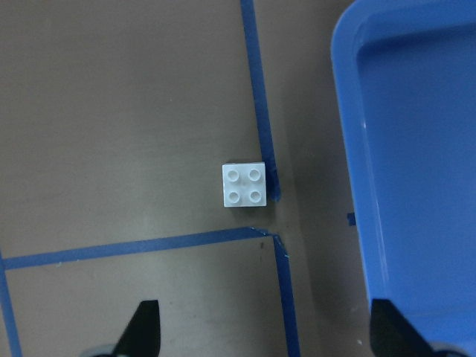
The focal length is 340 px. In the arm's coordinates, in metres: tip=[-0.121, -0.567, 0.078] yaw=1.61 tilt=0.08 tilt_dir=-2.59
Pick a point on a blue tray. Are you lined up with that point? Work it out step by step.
Blue tray: at (404, 53)
Where the gripper would land: (262, 247)
Gap right in the picture ≈ 0.104 m
Gap up in the picture ≈ 0.141 m
Picture right, in the arm's axes = (cos(yaw), sin(yaw)) = (cos(1.61), sin(1.61)) = (-0.039, 0.999)
Picture up, in the arm's axes = (-sin(yaw), cos(yaw)) = (-0.999, -0.039)
Move = gap right * picture right + gap up * picture up = 0.104 * (-0.039, 0.999) + 0.141 * (-0.999, -0.039) = (-0.145, 0.098) m
New position = tip + move = (-0.121, -0.567) + (-0.145, 0.098) = (-0.266, -0.469) m
Distance to move = sqrt((-0.145)^2 + 0.098^2) = 0.175 m
Lined up (within 0.02 m)? 0.175 >= 0.02, so no
